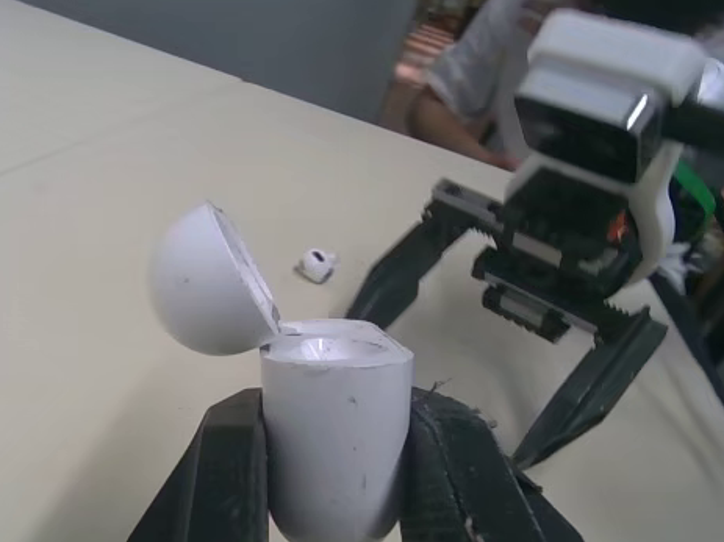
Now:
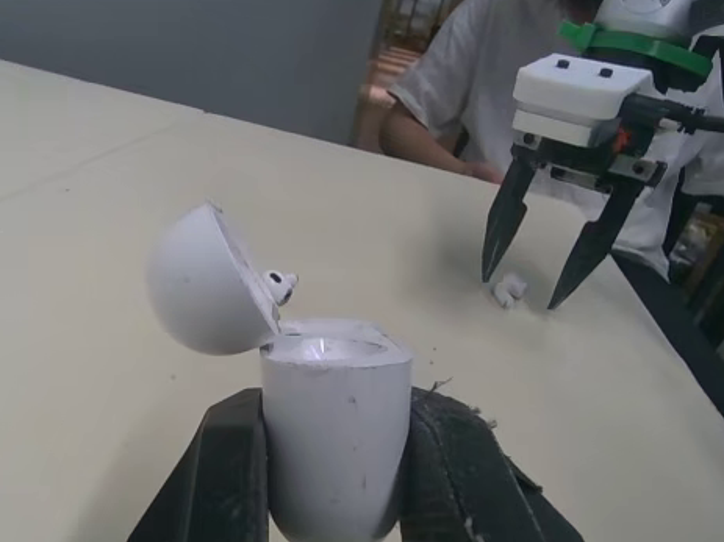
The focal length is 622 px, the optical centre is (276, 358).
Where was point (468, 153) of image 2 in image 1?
[494, 143]
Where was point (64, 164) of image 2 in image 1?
[99, 124]
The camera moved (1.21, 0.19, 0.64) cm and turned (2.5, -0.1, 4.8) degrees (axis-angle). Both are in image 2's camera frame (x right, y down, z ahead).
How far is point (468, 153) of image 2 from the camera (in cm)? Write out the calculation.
Match in image 1: (494, 143)
Lens distortion: small
With the camera's turn undone = (494, 143) rotated by (-2.5, 0.1, -4.8) degrees = (475, 156)
Shift in x = 475 - 468 = 7 px, too small to triangulate
Estimated depth ≈ 96.2 cm
